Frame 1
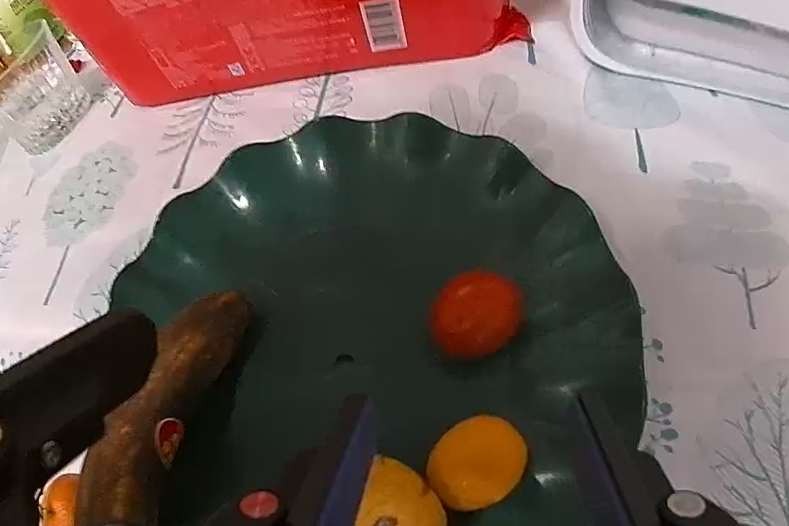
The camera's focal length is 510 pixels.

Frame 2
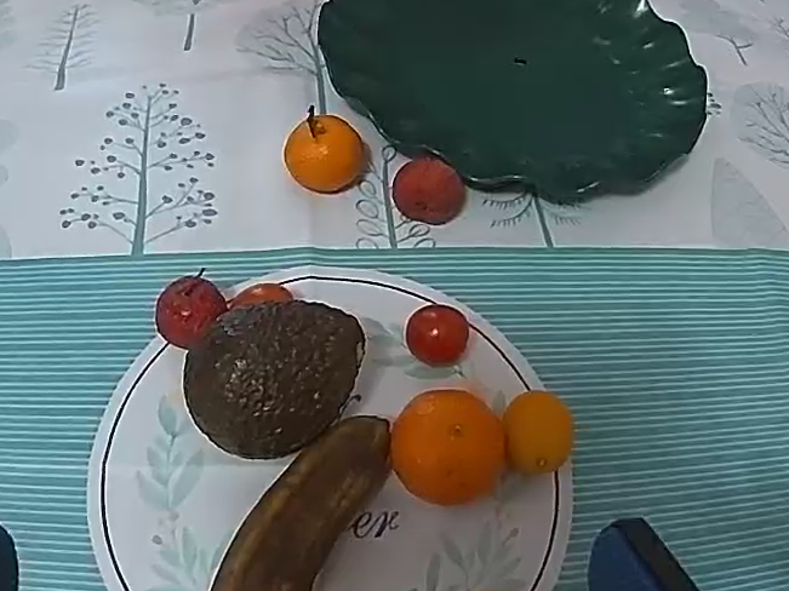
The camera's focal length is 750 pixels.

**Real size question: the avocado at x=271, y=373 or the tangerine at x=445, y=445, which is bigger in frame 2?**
the avocado

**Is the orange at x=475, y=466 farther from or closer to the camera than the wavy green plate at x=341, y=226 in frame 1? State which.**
closer

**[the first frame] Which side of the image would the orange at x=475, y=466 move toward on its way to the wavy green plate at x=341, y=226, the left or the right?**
left

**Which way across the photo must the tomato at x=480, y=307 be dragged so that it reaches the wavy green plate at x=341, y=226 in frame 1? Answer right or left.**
left

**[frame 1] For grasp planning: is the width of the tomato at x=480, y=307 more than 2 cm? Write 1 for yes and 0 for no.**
1

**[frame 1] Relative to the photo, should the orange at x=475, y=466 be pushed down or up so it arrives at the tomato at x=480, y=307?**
up

